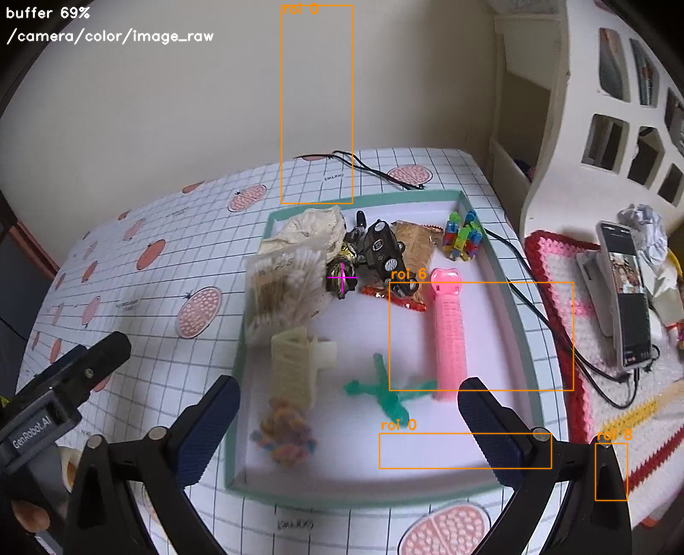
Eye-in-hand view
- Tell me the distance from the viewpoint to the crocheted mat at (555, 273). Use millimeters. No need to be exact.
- 228 mm
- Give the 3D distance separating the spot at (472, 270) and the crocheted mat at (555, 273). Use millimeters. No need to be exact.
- 116 mm
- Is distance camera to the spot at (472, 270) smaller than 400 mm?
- Yes
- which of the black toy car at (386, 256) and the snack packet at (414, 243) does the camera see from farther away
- The snack packet
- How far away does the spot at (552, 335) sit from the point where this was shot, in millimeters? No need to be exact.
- 188 mm
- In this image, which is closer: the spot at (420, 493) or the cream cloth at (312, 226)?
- The spot at (420, 493)
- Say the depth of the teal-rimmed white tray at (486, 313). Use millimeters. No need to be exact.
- 208 mm
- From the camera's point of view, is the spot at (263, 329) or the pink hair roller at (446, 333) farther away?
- The spot at (263, 329)
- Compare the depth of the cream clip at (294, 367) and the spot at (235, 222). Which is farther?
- The spot at (235, 222)
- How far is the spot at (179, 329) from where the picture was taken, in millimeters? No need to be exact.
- 258 mm
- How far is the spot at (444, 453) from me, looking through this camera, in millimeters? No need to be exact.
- 156 mm
